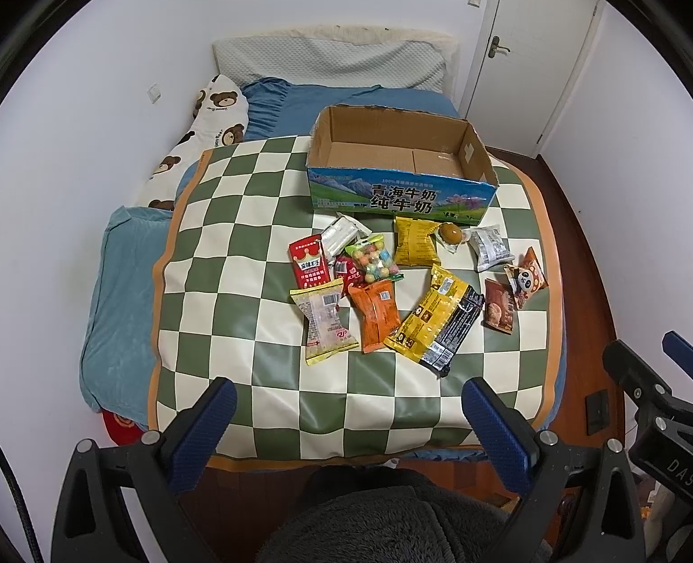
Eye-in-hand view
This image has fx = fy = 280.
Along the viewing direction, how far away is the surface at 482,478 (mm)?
922
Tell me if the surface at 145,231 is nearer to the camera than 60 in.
Yes.
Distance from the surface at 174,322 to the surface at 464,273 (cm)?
52.9
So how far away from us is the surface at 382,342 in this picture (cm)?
41.8
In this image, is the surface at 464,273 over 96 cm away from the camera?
No.
